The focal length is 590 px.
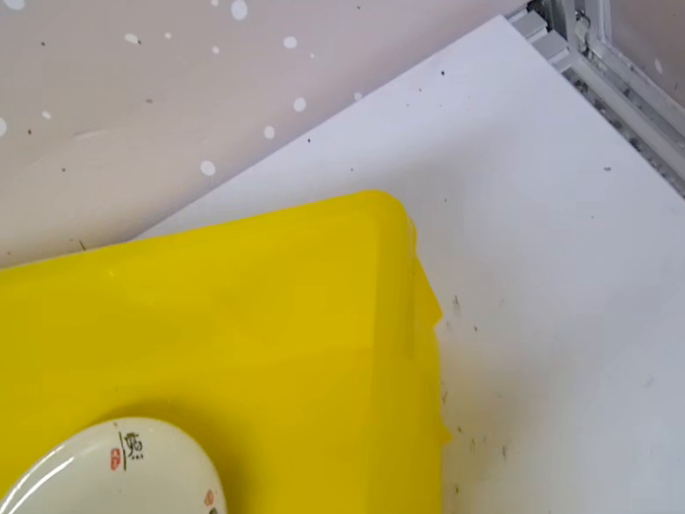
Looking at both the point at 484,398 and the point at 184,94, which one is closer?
the point at 484,398

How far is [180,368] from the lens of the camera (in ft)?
1.20

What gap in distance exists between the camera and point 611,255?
0.989 feet

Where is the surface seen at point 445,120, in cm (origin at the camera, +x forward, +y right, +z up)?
(41.1, 7.3, 8.4)

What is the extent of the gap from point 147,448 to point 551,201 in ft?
0.84

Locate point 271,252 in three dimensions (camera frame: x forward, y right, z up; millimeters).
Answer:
(287, -28, 0)

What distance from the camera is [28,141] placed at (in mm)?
442

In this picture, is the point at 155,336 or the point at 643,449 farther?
the point at 155,336

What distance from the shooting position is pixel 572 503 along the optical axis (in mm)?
241

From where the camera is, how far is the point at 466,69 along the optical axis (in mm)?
430

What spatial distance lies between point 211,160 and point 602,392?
1.075 feet

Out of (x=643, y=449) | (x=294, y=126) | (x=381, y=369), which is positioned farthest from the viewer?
(x=294, y=126)

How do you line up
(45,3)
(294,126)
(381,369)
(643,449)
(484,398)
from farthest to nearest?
(294,126) → (45,3) → (484,398) → (643,449) → (381,369)

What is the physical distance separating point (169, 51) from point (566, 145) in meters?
0.26

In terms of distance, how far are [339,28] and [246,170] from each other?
119mm

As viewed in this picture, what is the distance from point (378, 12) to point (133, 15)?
0.15m

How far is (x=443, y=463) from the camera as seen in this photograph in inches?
10.99

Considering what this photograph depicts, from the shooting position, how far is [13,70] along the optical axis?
417mm

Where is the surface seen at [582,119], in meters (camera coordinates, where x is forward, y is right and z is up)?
(0.362, 0.151, 0.081)

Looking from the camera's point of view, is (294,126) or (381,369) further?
(294,126)

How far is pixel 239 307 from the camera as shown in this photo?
0.32 m

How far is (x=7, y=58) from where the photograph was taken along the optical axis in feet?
1.36

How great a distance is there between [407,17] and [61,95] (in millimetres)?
226
